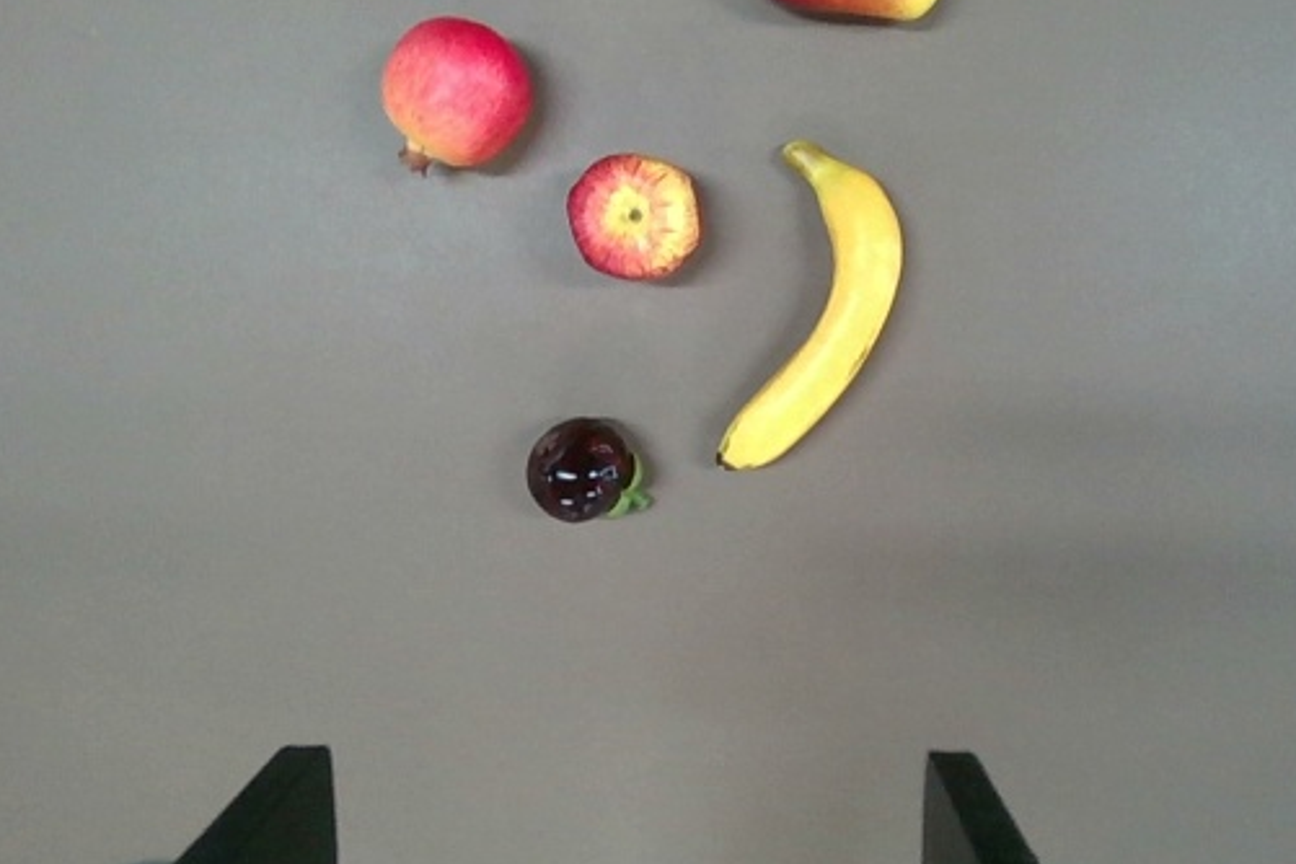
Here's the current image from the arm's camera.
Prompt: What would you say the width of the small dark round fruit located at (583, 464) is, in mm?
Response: Approximately 63 millimeters.

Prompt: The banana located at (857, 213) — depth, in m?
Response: Approximately 0.548 meters.

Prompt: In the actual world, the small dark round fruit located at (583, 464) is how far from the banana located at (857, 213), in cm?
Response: Approximately 20.6 centimeters.

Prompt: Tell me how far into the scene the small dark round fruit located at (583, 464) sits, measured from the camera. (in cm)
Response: Approximately 56.6 centimeters.

